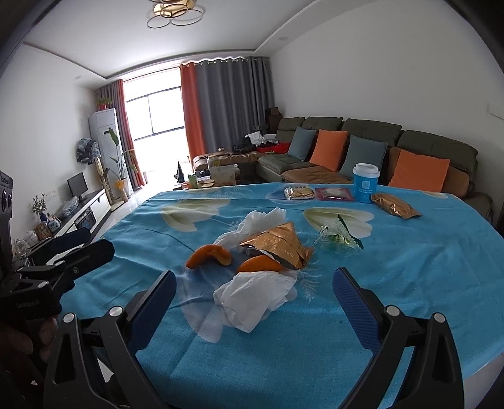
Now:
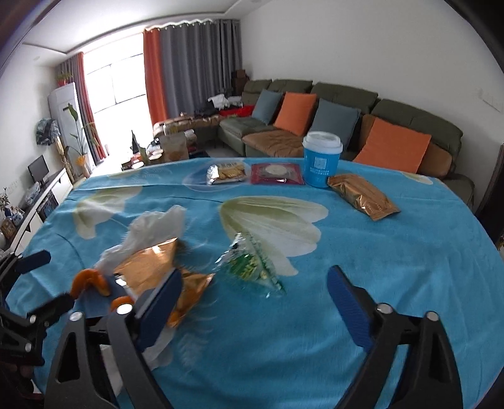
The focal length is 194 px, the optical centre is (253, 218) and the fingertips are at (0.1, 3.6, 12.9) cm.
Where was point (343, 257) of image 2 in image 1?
[387, 239]
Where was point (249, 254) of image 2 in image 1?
[336, 232]
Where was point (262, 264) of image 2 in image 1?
[345, 237]
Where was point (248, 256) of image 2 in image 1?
[335, 234]
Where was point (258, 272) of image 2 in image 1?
[343, 241]
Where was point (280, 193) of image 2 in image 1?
[340, 205]
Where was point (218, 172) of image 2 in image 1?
[294, 192]
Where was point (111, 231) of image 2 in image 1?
[213, 226]
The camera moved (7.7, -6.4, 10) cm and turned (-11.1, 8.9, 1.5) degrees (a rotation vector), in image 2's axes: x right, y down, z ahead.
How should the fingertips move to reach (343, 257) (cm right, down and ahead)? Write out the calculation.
Same point in image 1: (387, 239)
Lens distortion: significant, but it mostly cancels in the depth
Without the rotation = (387, 239) rotated by (11.1, -8.9, -1.5) degrees = (346, 198)
Disparity in y = 198 - 257 = -59 px
Pixels from centre = 198 - 218 = -20 px
Depth = (focal length · move down - pixels from centre · move ahead) / disparity = (194 · (-6.4) - (-20) · 10) / (-59) = (-1241.6 - (-200)) / (-59) = -1041.6 / (-59) = 17.7 cm
Right of the camera ≈ 9.0 cm
Down from the camera ≈ 3.9 cm
Offset = (right, down, depth) - fingertips = (9.0, 3.9, 17.7) - (0.1, 3.6, 12.9) = (8.9, 0.3, 4.8) cm
Between the fingers? no
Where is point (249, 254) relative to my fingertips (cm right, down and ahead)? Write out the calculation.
Same point in image 1: (336, 232)
Lens distortion: small
Without the rotation = (336, 232) rotated by (11.1, -8.9, -1.5) degrees = (302, 193)
Disparity in y = 193 - 254 = -61 px
Pixels from centre = 193 - 218 = -25 px
Depth = (focal length · move down - pixels from centre · move ahead) / disparity = (194 · (-6.4) - (-25) · 10) / (-61) = (-1241.6 - (-250)) / (-61) = -991.6 / (-61) = 16.3 cm
Right of the camera = (x - centre x) · depth / focal length = (249 - 253) · 16.3 / 194 = -0.3 cm
Down from the camera = (y - centre y) · depth / focal length = (254 - 218) · 16.3 / 194 = 3.0 cm
Offset = (right, down, depth) - fingertips = (-0.3, 3.0, 16.3) - (0.1, 3.6, 12.9) = (-0.4, -0.6, 3.4) cm
Between the fingers? no
